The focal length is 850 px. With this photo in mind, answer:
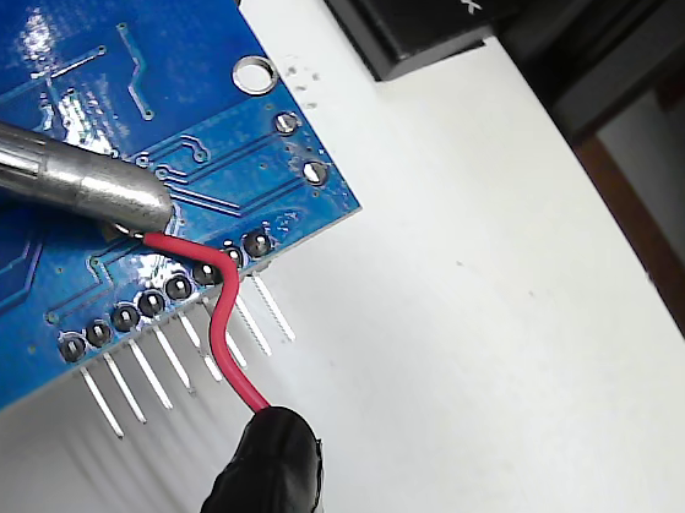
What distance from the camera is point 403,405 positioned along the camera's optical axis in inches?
8.82

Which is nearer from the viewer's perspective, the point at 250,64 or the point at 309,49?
the point at 250,64

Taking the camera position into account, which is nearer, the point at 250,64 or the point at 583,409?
the point at 250,64

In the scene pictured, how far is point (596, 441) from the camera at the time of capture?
22.7 cm

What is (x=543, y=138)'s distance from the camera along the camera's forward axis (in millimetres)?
239

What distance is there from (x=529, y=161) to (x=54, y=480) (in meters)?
0.159

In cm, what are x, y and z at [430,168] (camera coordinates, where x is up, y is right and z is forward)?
(2.4, 2.4, 22.8)

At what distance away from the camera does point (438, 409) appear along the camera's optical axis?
0.737 feet

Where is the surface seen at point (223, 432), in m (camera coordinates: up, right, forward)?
(-0.046, -0.031, 0.214)

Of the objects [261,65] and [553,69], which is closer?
[261,65]

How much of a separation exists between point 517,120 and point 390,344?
7.4 centimetres

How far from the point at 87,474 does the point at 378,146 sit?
0.117 metres

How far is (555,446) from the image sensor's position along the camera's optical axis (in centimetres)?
22.5

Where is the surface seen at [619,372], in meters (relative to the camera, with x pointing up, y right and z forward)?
(-0.034, 0.079, 0.231)

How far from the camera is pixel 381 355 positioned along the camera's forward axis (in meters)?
0.225

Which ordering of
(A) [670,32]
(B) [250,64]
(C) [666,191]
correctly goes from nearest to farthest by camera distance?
1. (B) [250,64]
2. (A) [670,32]
3. (C) [666,191]

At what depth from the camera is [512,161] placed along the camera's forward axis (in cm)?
23.5

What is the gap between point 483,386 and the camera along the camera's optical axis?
22.5cm

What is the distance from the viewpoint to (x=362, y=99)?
0.226m

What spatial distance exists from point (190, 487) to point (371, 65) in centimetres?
12.3

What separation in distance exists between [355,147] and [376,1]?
40 millimetres

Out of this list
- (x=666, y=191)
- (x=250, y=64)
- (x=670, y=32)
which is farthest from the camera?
(x=666, y=191)

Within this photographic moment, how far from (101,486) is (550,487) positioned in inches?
4.82
